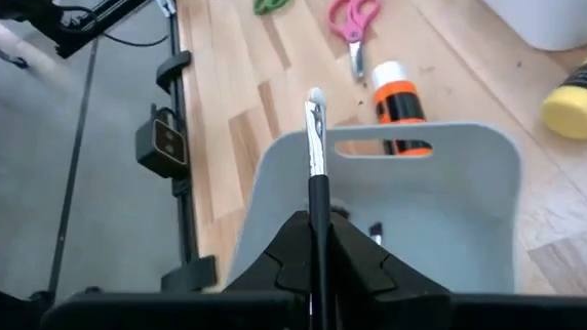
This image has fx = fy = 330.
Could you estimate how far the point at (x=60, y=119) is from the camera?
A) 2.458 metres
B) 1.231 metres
A)
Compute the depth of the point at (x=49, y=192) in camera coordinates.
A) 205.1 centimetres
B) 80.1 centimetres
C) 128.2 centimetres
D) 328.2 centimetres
A)
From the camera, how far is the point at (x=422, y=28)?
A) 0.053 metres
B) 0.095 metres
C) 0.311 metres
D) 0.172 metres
C)
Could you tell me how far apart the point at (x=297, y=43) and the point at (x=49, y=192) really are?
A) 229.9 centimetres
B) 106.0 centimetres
A)
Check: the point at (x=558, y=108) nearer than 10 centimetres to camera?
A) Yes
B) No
B)
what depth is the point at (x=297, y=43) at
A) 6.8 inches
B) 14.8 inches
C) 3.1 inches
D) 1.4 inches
B)
